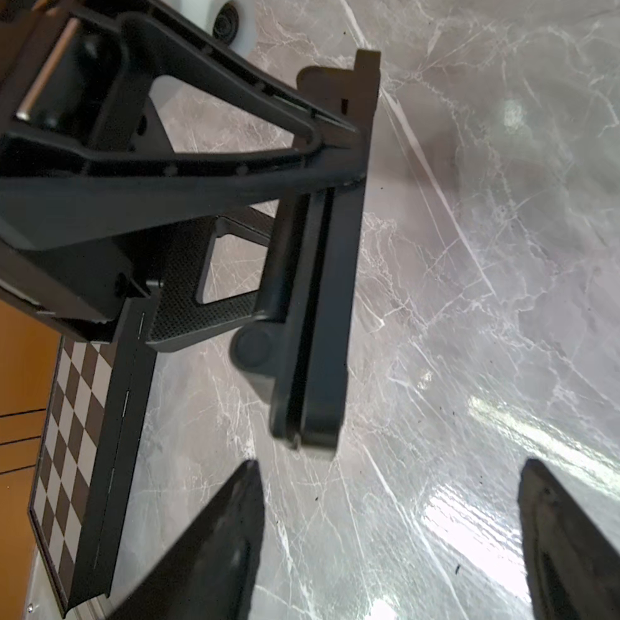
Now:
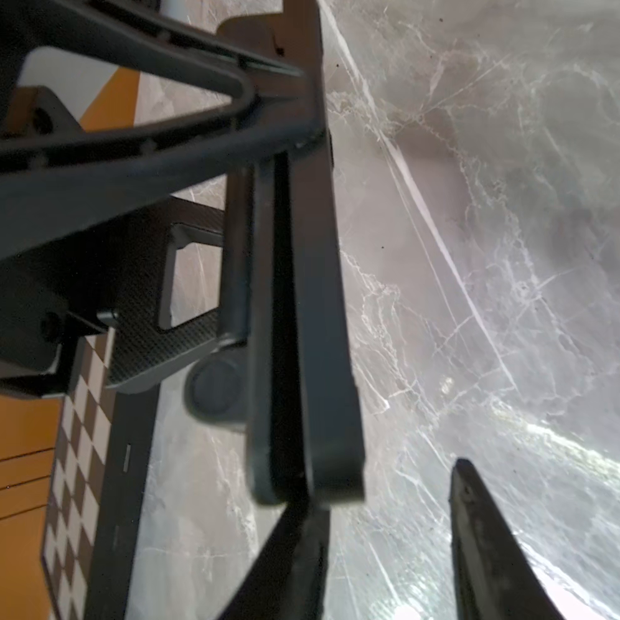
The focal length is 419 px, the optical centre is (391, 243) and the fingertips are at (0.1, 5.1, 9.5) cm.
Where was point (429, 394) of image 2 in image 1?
[420, 308]
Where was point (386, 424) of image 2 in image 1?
[381, 340]
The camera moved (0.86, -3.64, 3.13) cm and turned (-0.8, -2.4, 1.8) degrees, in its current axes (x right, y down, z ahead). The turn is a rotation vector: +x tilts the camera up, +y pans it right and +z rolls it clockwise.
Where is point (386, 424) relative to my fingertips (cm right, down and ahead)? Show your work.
Match in image 1: (381, 340)
Lens distortion: small
Corrected for the turn = (381, 340) rotated by (0.8, 2.4, -1.8) degrees = (402, 334)
Shift in y = 334 - 424 = -90 px
Pixels from centre = 334 - 243 = 91 px
Depth = (focal length · move down - pixels from centre · move ahead) / shift = (419 · (-3.64) - 91 · 3.13) / (-90) = (-1525.16 - 284.83) / (-90) = -1809.99 / (-90) = 20.1 cm
Right of the camera ≈ -0.2 cm
Down from the camera ≈ 8.2 cm
Offset = (right, down, depth) - fingertips = (-0.2, 8.2, 20.1) - (0.1, 5.1, 9.5) = (-0.3, 3.1, 10.6) cm
Is that point where the fingertips would close? no
